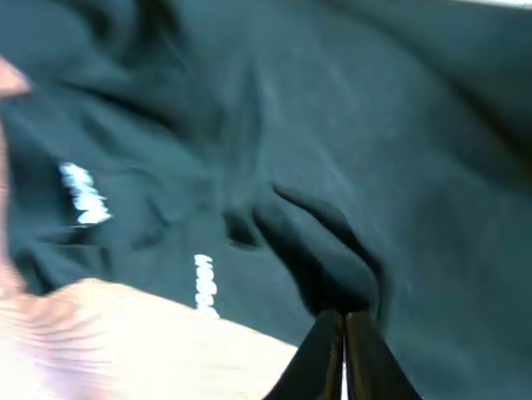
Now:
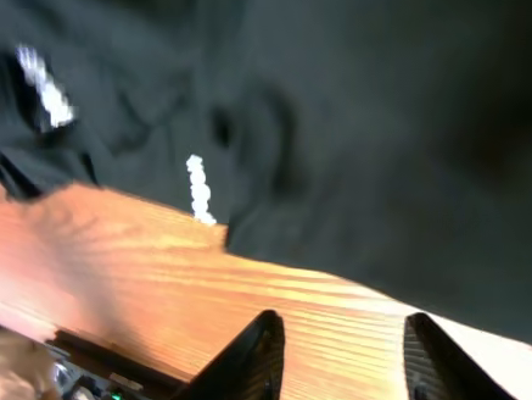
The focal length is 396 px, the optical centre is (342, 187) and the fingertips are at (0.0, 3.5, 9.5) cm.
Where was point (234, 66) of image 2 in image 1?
[247, 176]
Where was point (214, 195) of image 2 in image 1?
[219, 288]
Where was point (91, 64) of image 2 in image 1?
[129, 173]
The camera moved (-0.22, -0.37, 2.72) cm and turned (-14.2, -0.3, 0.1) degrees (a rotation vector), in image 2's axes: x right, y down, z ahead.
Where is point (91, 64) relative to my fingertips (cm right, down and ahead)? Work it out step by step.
Match in image 1: (129, 173)
Lens distortion: small
Corrected for the turn = (129, 173) rotated by (14.2, 0.3, -0.1) degrees = (123, 72)
Parallax in x = 123 - 91 = 32 px
Pixels from centre = 123 - 342 = -219 px
Depth = (focal length · move right - pixels from centre · move ahead) / parallax = (396 · (-0.22) - (-219) · 2.72) / 32 = (-87.12 - (-595.68)) / 32 = 508.56 / 32 = 15.9 cm
Right of the camera = (x - centre x) · depth / focal length = (91 - 342) · 15.9 / 396 = -10.1 cm
Down from the camera = (y - centre y) · depth / focal length = (64 - 187) · 15.9 / 396 = -4.9 cm
Offset = (right, down, depth) - fingertips = (-10.1, -4.9, 15.9) - (0.0, 3.5, 9.5) = (-10.1, -8.4, 6.4) cm
Between the fingers? no
